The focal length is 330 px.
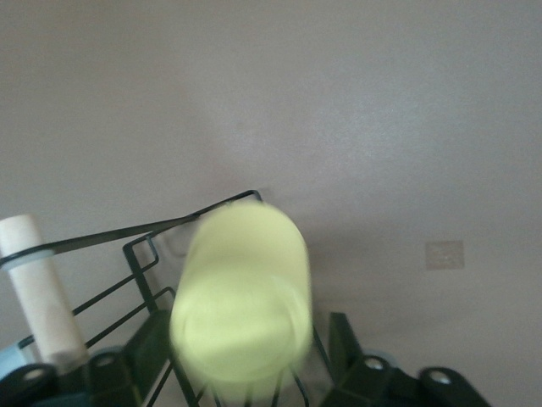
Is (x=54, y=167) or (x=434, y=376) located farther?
(x=54, y=167)

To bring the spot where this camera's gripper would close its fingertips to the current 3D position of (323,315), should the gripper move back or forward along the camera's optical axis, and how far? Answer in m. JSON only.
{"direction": "forward", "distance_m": 0.114}

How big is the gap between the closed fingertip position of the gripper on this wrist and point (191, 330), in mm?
42

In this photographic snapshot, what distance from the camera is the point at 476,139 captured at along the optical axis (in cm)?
25.8

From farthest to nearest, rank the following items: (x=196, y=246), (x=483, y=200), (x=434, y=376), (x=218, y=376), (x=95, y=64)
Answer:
(x=95, y=64)
(x=483, y=200)
(x=196, y=246)
(x=218, y=376)
(x=434, y=376)

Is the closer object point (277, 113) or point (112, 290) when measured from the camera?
point (277, 113)

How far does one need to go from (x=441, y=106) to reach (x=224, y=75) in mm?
180

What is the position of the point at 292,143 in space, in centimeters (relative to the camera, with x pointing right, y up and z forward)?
(1.6, 5.1, 27.6)

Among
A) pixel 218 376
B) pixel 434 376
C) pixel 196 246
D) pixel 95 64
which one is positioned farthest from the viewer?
pixel 95 64

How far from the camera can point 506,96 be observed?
25.4 cm

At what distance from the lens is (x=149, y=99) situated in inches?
11.41

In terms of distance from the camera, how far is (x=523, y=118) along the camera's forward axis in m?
0.253

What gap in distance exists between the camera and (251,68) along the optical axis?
278mm

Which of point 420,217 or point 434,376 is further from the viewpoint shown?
point 420,217

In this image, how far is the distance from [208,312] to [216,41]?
23.8 centimetres

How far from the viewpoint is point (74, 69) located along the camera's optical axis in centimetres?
29.7

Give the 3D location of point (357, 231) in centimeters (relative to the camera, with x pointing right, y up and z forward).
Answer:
(7.0, -2.2, 27.2)

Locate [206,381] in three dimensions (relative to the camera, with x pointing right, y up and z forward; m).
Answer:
(-0.026, -0.070, 0.129)

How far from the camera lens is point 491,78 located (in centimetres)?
25.4

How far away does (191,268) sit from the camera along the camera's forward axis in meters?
0.143

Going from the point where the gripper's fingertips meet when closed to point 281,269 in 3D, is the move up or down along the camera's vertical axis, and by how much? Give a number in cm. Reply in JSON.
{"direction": "up", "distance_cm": 3.3}

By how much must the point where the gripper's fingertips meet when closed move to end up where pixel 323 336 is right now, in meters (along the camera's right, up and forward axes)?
(0.053, -0.052, 0.114)

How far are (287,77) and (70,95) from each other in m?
0.200

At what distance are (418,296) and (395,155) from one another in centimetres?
11.7

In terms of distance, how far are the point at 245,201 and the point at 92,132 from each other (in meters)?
0.155

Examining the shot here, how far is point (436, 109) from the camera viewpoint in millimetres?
261

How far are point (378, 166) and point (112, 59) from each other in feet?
0.828
